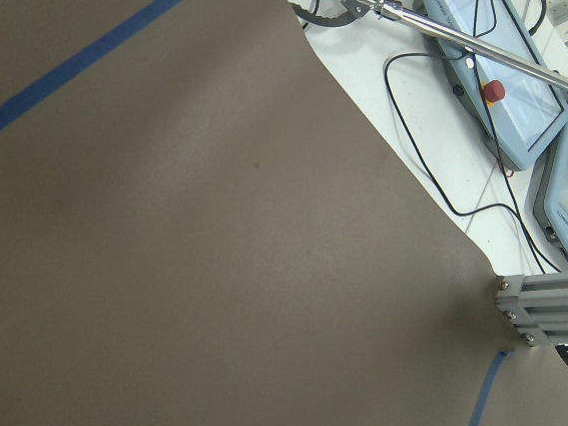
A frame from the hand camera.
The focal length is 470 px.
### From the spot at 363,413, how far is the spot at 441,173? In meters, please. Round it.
0.37

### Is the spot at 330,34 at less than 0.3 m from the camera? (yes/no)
No.

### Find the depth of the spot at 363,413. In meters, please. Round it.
0.33

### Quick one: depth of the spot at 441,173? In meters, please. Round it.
0.61

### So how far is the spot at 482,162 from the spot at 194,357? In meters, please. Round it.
0.54

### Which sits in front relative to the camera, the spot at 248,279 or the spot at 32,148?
spot at 32,148

